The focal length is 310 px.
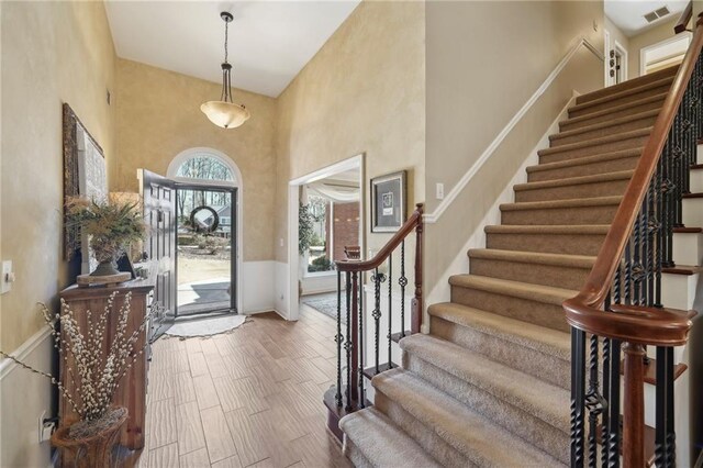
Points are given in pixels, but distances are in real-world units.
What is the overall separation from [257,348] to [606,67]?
253 inches

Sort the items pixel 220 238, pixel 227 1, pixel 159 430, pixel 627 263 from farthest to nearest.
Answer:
pixel 220 238 > pixel 227 1 > pixel 159 430 > pixel 627 263

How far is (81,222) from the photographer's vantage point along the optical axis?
6.43 feet

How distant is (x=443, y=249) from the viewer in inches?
98.2

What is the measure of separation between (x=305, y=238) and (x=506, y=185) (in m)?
4.26

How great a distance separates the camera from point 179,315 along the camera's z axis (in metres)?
4.90

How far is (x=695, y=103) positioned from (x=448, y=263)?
188 centimetres

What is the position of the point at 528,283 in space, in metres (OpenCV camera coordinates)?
(1.28, 0.36, 2.22)

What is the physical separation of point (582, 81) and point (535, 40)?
45.4 inches

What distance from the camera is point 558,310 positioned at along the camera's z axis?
1870 millimetres

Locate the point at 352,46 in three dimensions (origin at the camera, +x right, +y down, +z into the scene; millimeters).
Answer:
(6, -2012, 3314)

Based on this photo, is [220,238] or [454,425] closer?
[454,425]

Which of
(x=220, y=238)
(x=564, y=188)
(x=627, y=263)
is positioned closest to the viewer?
(x=627, y=263)

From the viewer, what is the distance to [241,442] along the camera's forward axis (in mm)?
2115

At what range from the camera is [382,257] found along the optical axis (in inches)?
84.6

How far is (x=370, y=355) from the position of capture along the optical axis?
301cm

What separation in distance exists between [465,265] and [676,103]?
1587 mm

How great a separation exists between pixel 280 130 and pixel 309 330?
330cm

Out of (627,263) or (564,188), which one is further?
(564,188)

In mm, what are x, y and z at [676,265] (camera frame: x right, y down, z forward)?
(1727, 167, 1642)

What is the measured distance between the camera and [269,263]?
212 inches

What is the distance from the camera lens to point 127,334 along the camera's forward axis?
2.00 m

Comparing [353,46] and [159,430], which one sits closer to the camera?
[159,430]
